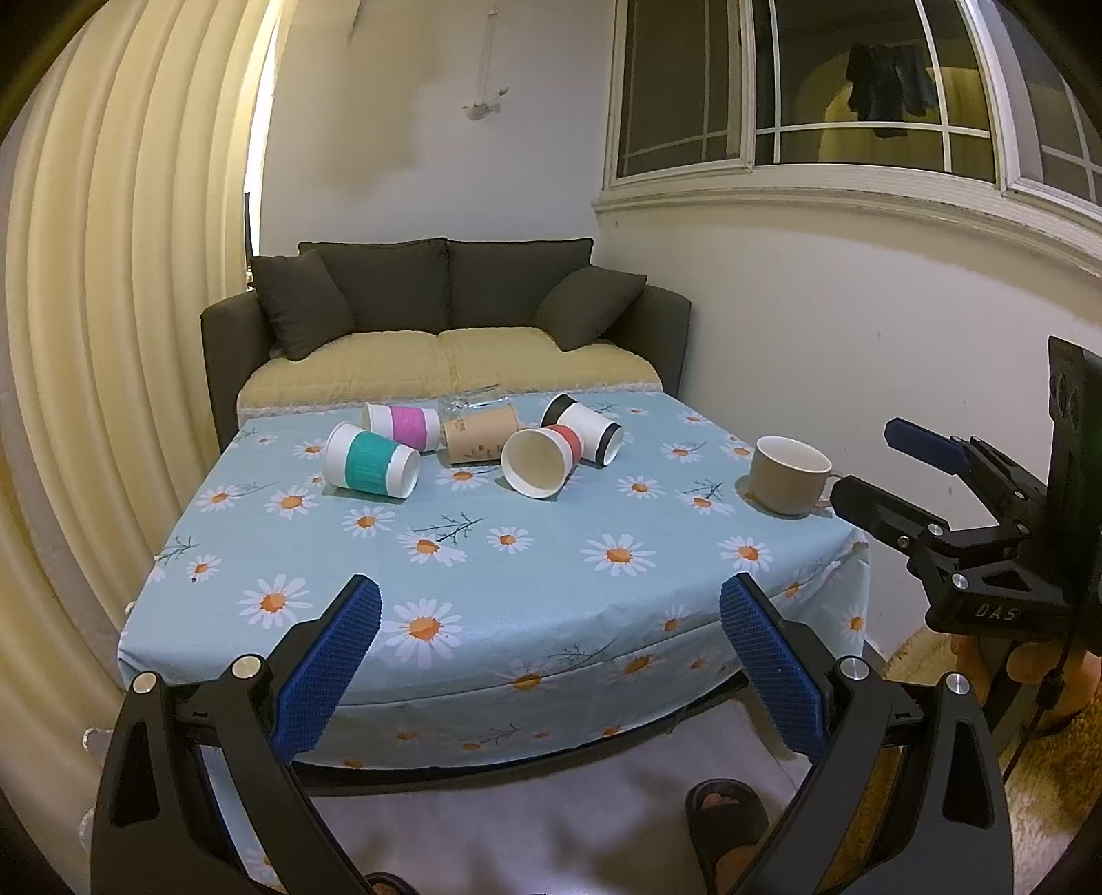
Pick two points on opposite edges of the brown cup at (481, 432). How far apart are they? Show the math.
Actual size ≈ 6.1 cm
Edges: (480, 412), (484, 463)
Size in pixels = √((484 − 480)² + (463 − 412)²) = 51 px
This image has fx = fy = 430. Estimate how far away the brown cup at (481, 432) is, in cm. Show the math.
Distance = focal length × actual size ÷ size in pixels = 430 × 6.1 ÷ 51 = 51.4 cm
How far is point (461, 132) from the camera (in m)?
1.23
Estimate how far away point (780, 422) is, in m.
0.89
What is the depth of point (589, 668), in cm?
32.3
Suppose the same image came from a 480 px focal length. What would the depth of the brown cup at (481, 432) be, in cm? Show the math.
Distance = focal length × actual size ÷ size in pixels = 480 × 6.1 ÷ 51 = 57.4 cm
